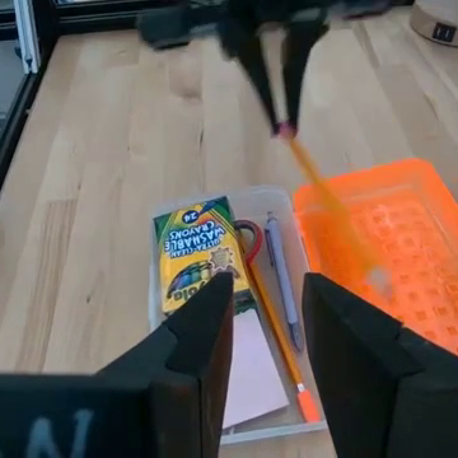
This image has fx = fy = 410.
fingertips → the pen at (286, 298) ... 25.2 cm
